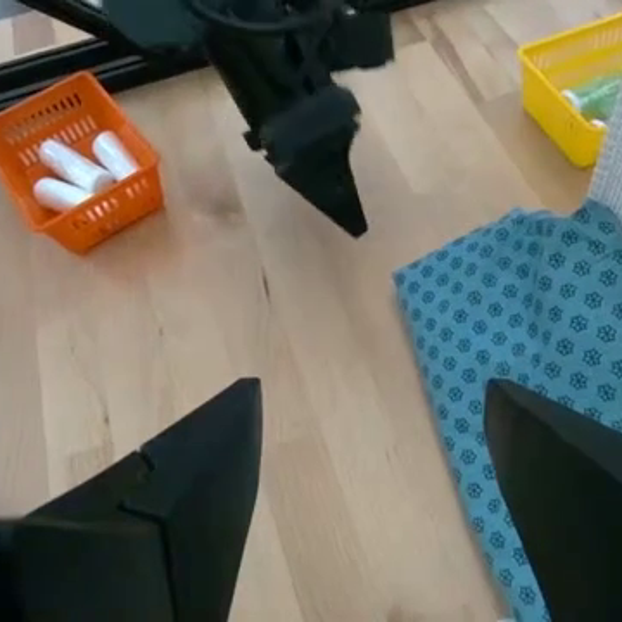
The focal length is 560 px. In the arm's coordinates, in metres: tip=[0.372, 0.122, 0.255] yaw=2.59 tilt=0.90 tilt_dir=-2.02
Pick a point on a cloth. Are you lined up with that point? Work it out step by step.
Cloth: at (527, 303)
Where the gripper would land if it went straight down: (397, 563)
Gap right in the image ≈ 0.089 m
Gap up in the image ≈ 0.140 m
Image right, in the arm's axes = (cos(yaw), sin(yaw)) = (cos(2.59), sin(2.59)) = (-0.852, 0.524)
Image up, in the arm's axes = (-sin(yaw), cos(yaw)) = (-0.524, -0.852)
Move = gap right × image right + gap up × image up = 0.089 × (-0.852, 0.524) + 0.140 × (-0.524, -0.852) = (-0.149, -0.073) m
New position = tip + move = (0.372, 0.122) + (-0.149, -0.073) = (0.223, 0.049) m
Distance to move = √((-0.149)² + (-0.073)²) = 0.166 m
Lined up (within 0.02 m)? 0.166 ≥ 0.02, so no
